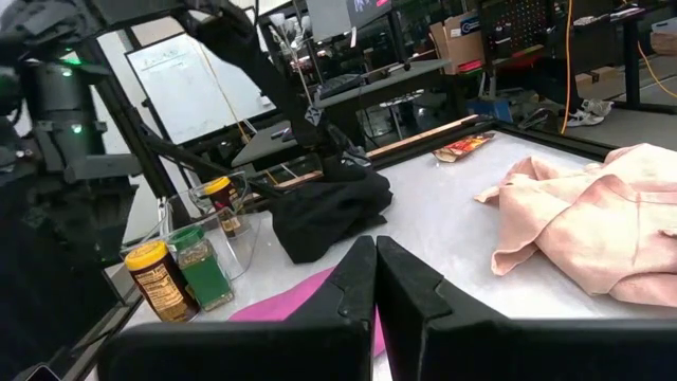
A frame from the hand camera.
Input: Tell the distance of the fingers tips to the magenta cloth at pixel (271, 310). Report lengths in centimeters. Round it.
Output: The fingertips are 28 cm from the magenta cloth at pixel (271, 310).
